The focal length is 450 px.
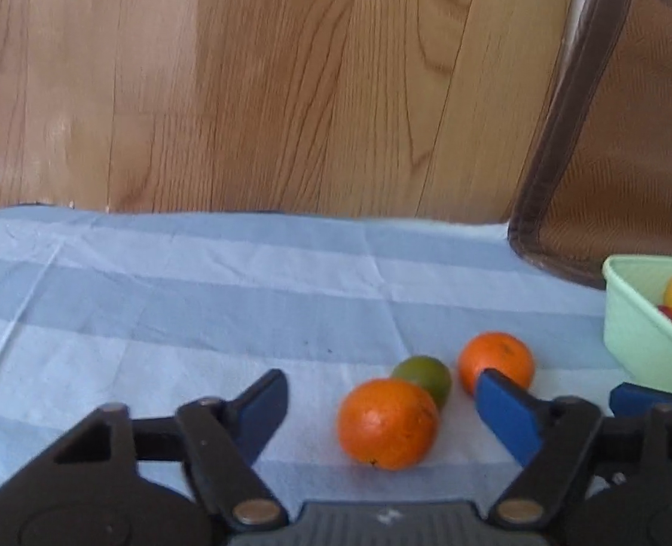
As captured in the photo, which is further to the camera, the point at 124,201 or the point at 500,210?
the point at 500,210

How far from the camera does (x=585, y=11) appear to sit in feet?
0.897

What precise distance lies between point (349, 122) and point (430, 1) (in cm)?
11.7

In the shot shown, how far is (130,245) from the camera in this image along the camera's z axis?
285mm

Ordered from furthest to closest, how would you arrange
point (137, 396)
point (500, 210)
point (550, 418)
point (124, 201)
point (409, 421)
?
1. point (500, 210)
2. point (124, 201)
3. point (137, 396)
4. point (409, 421)
5. point (550, 418)

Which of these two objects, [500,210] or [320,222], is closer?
[320,222]

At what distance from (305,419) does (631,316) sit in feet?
0.658

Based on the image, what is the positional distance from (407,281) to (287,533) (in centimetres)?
25.6

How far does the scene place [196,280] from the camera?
26.2 cm

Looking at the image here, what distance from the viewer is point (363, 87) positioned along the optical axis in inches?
12.81

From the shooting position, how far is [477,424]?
19.1 centimetres

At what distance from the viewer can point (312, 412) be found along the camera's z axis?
18.8 cm

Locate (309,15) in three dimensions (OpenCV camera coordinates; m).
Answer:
(-0.024, -0.188, 0.289)

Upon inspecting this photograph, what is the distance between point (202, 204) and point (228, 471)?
310 mm

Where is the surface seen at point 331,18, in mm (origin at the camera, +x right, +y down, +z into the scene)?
(-8, -188, 292)

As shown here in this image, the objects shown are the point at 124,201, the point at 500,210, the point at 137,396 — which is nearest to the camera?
the point at 137,396

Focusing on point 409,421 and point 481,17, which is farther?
point 481,17

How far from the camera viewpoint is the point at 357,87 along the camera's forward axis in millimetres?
325

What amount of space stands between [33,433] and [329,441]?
128 millimetres

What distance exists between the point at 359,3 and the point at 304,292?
21.4 centimetres

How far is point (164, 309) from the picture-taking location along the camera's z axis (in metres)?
0.231

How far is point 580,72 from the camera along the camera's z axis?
30.7cm

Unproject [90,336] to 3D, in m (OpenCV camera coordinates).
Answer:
(-0.126, 0.032, 0.200)
